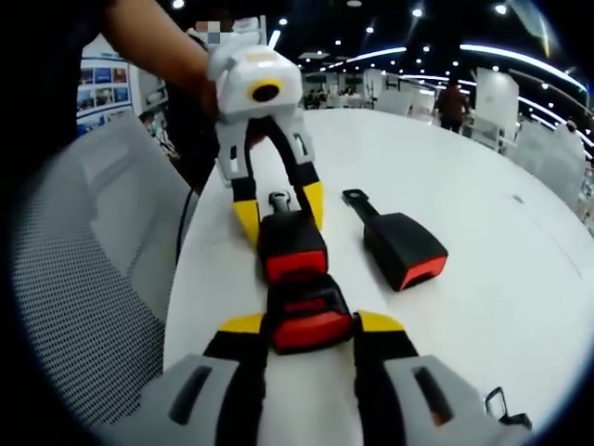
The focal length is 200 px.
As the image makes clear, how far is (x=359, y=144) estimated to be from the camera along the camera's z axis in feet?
1.503

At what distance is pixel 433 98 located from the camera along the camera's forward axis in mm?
3678

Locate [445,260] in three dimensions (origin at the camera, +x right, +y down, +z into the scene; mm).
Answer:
(111, 26, 123)

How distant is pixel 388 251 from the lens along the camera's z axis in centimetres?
13.8

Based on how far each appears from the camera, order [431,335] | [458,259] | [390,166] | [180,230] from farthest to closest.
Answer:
[390,166] → [180,230] → [458,259] → [431,335]

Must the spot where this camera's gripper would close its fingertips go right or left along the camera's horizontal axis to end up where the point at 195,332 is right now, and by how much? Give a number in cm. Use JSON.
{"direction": "left", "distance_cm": 8.5}

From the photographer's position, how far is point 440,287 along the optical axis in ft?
0.430

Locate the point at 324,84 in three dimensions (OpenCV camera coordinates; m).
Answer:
(0.618, -4.192, 4.579)

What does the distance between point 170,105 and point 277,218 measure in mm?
1061

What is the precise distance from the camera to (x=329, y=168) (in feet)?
1.087

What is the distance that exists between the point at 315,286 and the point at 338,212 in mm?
121

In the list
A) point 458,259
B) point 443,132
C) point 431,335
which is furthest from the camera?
point 443,132

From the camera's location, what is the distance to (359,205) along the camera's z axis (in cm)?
22.3

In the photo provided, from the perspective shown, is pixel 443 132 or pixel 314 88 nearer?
pixel 443 132

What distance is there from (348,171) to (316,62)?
20.378 feet

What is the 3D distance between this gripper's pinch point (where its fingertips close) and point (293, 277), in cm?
3.1

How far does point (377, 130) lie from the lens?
1.984ft

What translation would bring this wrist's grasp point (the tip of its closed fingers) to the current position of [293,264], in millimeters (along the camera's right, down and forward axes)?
(-11, -36, 12)

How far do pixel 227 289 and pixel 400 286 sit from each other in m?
0.137

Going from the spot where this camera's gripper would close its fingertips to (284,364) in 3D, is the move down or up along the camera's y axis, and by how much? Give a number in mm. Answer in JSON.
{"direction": "down", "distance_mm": 24}

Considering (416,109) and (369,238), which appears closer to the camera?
(369,238)

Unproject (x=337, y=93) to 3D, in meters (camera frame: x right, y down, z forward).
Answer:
(0.938, -3.692, 4.412)

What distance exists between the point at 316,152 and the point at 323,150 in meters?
0.021

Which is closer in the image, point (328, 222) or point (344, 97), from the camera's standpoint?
point (328, 222)

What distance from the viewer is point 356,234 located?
0.630 feet

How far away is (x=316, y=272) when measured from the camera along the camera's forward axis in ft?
0.446

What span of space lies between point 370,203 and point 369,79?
5.979m
